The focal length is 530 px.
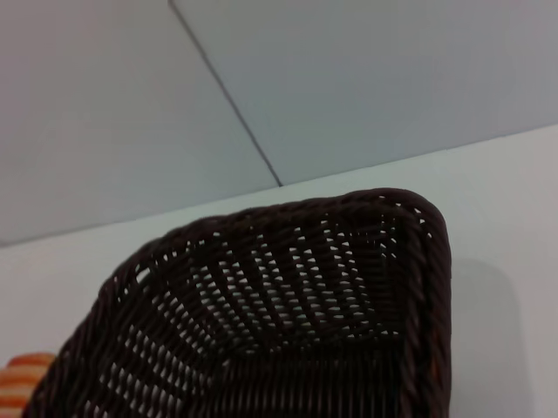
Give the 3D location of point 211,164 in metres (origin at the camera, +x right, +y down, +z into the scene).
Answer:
(-0.071, -0.045, 0.513)

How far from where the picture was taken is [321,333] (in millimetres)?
370

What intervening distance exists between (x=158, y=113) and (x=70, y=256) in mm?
211

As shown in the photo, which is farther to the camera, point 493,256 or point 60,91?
point 60,91

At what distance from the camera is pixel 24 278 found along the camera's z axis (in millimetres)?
590

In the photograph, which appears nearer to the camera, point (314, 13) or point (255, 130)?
point (314, 13)

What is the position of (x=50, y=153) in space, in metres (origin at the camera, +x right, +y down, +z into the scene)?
(-0.236, -0.057, 0.535)

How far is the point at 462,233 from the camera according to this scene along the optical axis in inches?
15.71

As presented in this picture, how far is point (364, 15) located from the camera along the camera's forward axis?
1.238 feet

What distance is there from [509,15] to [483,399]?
0.249 m

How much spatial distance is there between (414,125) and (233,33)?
16.7cm

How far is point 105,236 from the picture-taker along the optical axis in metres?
0.586

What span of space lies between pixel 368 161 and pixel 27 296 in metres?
0.380

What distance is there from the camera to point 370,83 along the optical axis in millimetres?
419

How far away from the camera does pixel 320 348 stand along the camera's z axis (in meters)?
0.370

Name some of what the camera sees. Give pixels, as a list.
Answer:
- bread [22, 379]

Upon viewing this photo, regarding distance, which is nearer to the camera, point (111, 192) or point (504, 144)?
point (504, 144)

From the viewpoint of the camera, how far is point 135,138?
0.503m
